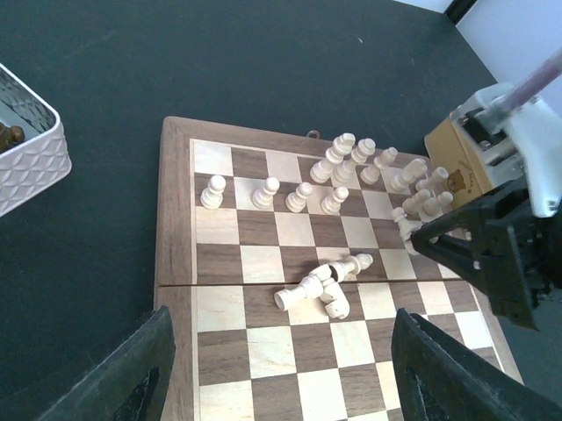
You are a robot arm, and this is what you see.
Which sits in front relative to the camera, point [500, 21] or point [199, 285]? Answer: point [199, 285]
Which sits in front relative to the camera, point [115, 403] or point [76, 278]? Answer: point [115, 403]
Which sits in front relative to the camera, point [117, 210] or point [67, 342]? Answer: point [67, 342]
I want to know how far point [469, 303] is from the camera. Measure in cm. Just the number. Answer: 30.3
